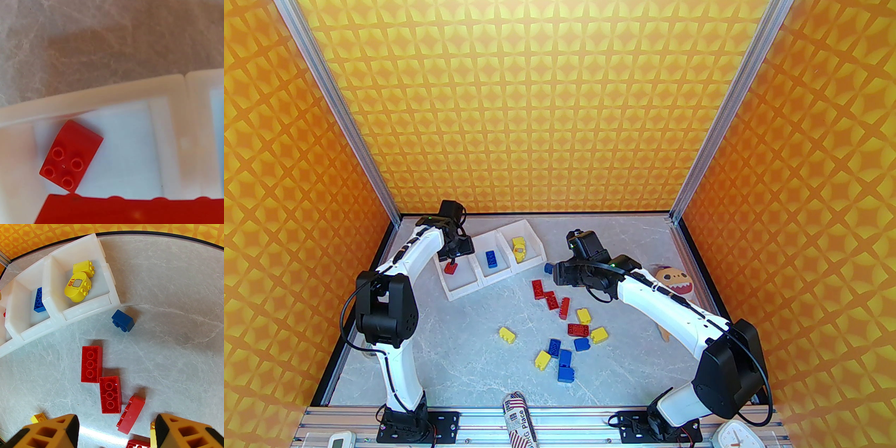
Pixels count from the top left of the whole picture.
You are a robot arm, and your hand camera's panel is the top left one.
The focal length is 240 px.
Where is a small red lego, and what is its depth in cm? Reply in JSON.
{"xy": [69, 154], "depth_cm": 17.4}
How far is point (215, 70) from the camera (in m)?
0.118
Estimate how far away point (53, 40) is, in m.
0.191
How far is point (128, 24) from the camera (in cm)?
19.3
